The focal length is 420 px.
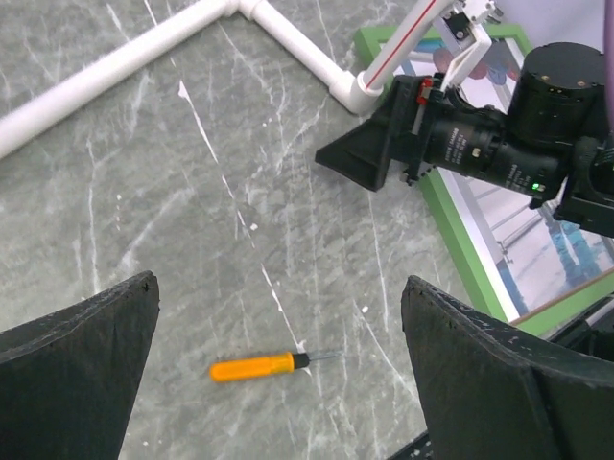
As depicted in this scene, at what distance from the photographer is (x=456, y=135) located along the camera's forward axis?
360mm

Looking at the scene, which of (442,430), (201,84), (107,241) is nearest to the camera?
(442,430)

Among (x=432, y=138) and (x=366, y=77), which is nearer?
(x=432, y=138)

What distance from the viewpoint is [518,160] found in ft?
1.125

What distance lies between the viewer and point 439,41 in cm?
61.1

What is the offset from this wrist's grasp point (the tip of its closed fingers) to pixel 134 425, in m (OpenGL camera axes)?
(-0.126, -0.136, -0.170)

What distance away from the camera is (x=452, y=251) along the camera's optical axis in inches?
19.52

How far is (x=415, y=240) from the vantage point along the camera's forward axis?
0.486 m

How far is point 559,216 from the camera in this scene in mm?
343

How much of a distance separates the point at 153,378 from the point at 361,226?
0.259m

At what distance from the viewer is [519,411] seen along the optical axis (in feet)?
0.235

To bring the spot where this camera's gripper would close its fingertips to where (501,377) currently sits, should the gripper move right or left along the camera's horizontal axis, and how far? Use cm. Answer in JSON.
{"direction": "right", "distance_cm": 4.6}

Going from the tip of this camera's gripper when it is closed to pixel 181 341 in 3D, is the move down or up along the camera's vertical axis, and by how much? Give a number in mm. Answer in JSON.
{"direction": "down", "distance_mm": 78}

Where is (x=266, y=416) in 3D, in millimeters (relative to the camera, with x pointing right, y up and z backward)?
(-36, -163, -359)

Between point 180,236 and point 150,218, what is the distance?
32mm

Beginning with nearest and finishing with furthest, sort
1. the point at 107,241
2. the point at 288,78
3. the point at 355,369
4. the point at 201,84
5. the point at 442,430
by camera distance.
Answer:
1. the point at 442,430
2. the point at 107,241
3. the point at 355,369
4. the point at 201,84
5. the point at 288,78

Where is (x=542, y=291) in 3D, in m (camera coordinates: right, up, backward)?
(0.296, -0.078, -0.525)

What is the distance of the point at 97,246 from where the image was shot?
1.152ft

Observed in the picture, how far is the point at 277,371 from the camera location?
0.362 metres

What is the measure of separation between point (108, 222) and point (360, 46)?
38.9 cm

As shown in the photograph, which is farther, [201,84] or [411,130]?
[201,84]

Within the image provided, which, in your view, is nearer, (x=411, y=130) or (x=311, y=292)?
(x=411, y=130)

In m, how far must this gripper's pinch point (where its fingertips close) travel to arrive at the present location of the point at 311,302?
0.267

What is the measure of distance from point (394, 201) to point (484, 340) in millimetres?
414

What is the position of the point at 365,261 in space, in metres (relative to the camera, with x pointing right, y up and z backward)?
(0.062, -0.034, -0.450)

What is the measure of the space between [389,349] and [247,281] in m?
0.164

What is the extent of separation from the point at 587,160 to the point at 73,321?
350mm
